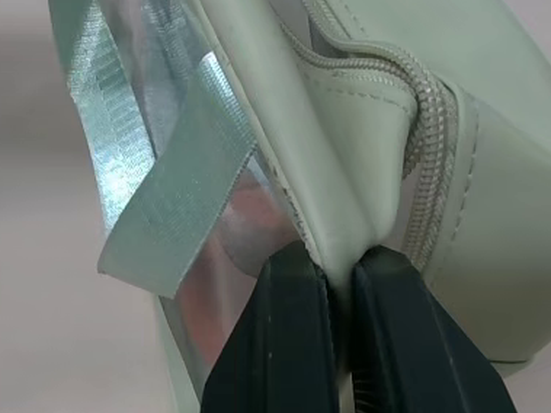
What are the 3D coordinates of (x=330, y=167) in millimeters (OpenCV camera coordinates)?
(9, -6, 89)

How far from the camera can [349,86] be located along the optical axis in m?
0.102

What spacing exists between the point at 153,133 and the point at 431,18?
88mm

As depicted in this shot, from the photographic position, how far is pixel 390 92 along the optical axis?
98mm

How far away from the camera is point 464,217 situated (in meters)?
0.103

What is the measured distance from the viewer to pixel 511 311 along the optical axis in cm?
11.9

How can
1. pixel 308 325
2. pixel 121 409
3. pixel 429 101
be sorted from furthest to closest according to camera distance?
pixel 121 409 > pixel 429 101 > pixel 308 325

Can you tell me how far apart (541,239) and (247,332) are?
0.067m

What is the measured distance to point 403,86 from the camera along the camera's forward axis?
9.8cm

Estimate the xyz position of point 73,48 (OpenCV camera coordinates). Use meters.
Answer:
(-0.073, -0.057, 0.205)

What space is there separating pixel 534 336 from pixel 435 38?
0.068 metres

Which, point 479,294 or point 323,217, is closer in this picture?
point 323,217

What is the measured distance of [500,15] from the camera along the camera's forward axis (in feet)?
0.430

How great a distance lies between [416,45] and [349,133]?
2.7 centimetres

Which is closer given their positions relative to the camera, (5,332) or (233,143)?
(233,143)

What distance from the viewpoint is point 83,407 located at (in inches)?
8.18

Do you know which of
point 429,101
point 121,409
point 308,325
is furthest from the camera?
point 121,409

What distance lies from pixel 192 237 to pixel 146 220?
0.65 inches

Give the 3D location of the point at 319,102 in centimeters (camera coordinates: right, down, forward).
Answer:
(0.8, -1.9, 10.4)

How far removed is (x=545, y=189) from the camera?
10.8 cm

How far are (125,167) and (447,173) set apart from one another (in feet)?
0.359

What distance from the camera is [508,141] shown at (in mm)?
103

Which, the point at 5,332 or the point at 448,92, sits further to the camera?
the point at 5,332
